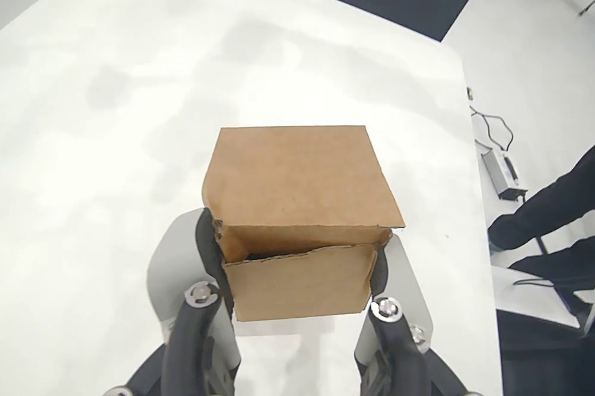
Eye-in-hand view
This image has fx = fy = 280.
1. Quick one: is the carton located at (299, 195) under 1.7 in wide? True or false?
False.
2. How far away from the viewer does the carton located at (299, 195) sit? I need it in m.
About 0.115 m.
